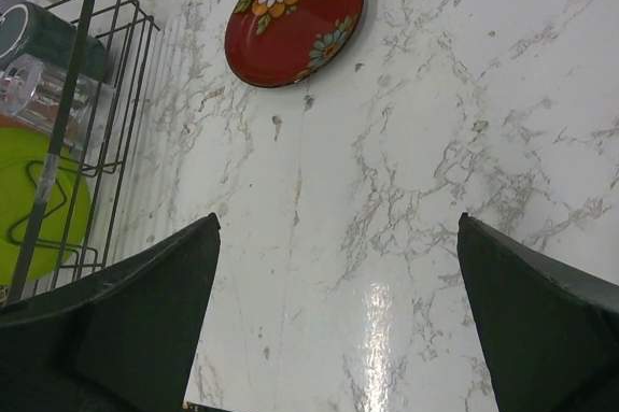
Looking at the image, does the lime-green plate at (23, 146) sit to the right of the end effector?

No.

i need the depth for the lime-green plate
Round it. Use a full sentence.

Seen from the camera, the lime-green plate lies at a depth of 41 cm.

